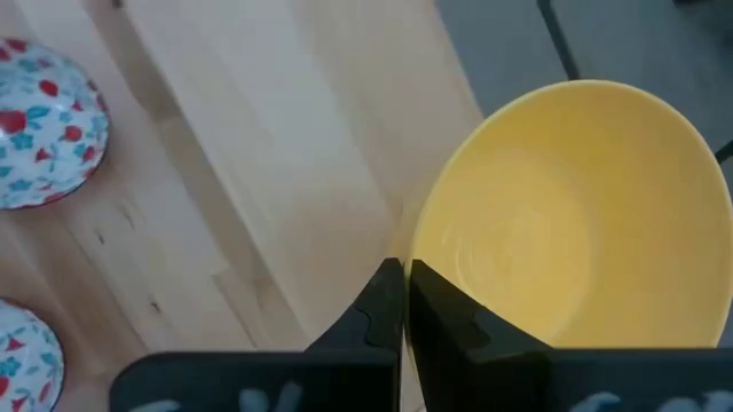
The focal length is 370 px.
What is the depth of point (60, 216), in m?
0.311
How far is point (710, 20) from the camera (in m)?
2.030
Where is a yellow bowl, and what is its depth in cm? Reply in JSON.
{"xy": [574, 229], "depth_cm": 15.4}
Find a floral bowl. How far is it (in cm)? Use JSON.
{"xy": [54, 120], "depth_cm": 25.9}
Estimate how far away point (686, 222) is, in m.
0.131
